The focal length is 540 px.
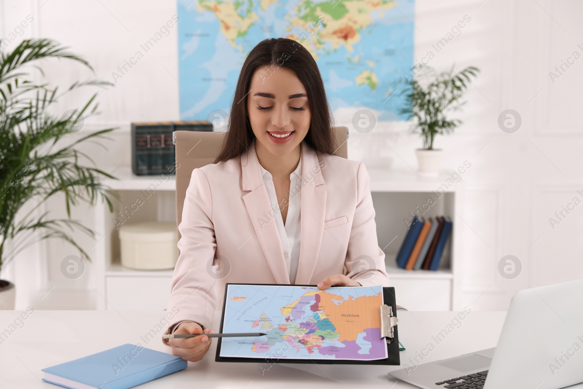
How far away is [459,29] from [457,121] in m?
0.52

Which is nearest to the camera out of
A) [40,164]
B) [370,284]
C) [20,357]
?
[20,357]

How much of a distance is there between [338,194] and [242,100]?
1.35 feet

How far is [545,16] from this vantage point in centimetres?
308

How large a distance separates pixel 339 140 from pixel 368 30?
1447 millimetres

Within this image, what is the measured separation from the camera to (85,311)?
1467 mm

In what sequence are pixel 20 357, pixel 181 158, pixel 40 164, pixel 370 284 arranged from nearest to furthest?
pixel 20 357 < pixel 370 284 < pixel 181 158 < pixel 40 164

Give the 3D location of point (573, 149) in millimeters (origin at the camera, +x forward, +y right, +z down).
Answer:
(3160, 1654, -263)

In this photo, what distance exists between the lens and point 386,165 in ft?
10.5

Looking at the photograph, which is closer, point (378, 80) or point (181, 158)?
point (181, 158)

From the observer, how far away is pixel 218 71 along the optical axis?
3.15 metres

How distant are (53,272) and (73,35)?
1.42m

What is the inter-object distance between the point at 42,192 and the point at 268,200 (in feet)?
6.75

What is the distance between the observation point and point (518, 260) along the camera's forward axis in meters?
3.26

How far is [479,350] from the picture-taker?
122 cm

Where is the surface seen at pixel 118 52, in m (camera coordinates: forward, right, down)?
(3.11, -1.00, -0.82)

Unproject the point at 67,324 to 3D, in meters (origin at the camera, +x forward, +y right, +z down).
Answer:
(1.36, -0.56, 0.33)

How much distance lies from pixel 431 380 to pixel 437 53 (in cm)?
243

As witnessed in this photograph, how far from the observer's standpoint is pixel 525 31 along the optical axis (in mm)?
3096

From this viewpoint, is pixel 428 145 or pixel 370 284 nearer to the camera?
pixel 370 284

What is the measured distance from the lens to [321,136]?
5.59ft

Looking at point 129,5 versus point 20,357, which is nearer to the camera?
point 20,357

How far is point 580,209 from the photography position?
321 centimetres
